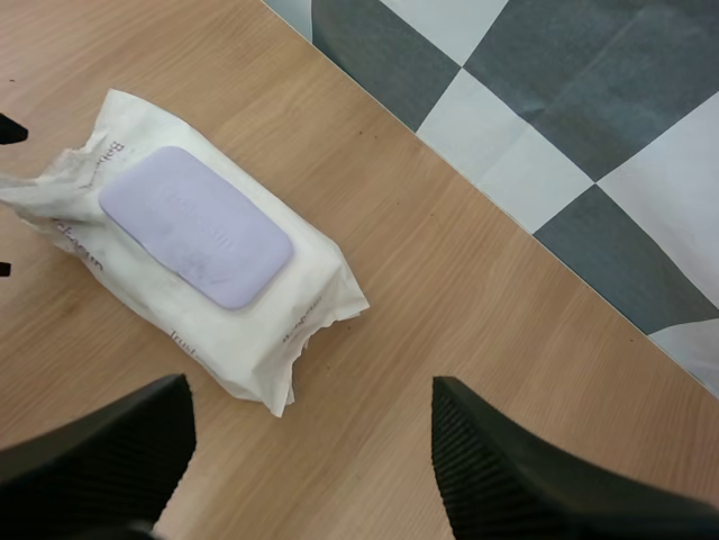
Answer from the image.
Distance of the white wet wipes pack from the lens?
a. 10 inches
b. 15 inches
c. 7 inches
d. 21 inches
a
